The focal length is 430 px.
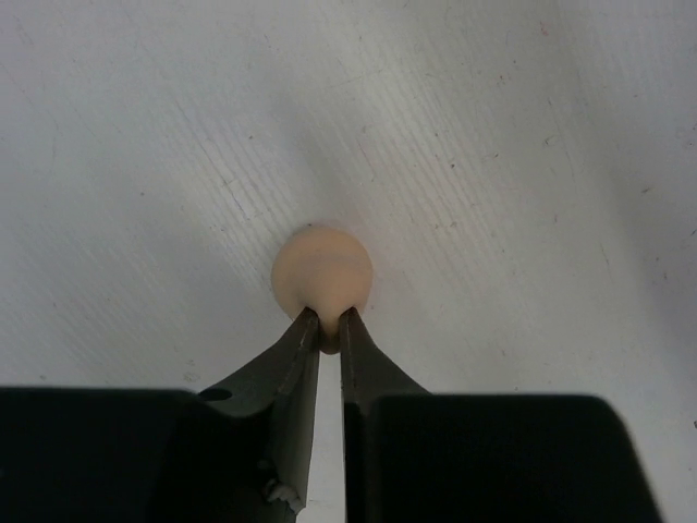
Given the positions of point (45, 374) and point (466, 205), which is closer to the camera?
point (466, 205)

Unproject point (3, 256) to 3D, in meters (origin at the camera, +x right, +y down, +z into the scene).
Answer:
(-0.146, -0.005, 0.178)

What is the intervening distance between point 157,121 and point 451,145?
114 mm

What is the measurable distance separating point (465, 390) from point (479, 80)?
136mm

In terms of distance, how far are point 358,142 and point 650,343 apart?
0.163m

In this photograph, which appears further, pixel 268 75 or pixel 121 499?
pixel 268 75

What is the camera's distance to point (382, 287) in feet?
0.607

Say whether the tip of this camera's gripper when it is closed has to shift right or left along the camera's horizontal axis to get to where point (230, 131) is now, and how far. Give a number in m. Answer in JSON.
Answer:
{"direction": "left", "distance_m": 0.039}

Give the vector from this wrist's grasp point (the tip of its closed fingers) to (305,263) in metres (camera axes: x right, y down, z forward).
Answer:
(-0.010, -0.018, 0.012)

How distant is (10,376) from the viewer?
0.643 feet

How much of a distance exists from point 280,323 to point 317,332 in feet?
0.168

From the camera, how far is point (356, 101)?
0.528ft

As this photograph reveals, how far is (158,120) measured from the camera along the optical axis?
162 millimetres

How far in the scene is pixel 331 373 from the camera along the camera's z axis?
0.649 ft

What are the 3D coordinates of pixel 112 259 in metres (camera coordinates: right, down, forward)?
(-0.100, -0.003, 0.179)

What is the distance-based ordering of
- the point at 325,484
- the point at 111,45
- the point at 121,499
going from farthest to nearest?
the point at 325,484, the point at 111,45, the point at 121,499

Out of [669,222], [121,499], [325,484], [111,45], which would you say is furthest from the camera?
[325,484]

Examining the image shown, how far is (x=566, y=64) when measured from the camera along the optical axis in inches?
6.21

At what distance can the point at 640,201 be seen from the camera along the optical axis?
0.573ft

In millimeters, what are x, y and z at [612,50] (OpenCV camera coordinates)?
(98, -81, 157)

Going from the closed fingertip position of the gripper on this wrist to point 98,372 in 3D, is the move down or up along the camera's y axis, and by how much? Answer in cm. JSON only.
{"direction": "down", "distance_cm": 3.2}

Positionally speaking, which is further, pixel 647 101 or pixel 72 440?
pixel 647 101

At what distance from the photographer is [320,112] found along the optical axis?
0.532 feet

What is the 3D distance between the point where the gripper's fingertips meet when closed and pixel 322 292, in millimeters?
8

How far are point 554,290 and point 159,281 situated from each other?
172mm

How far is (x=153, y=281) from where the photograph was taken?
0.182 m
